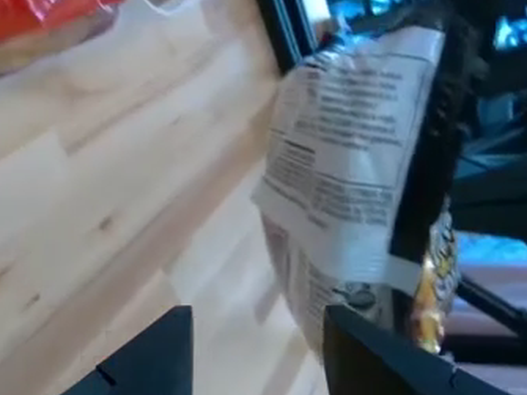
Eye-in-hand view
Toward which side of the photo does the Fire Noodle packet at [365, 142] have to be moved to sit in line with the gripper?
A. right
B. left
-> B. left
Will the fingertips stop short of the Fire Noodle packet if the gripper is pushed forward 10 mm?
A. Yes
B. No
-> A. Yes
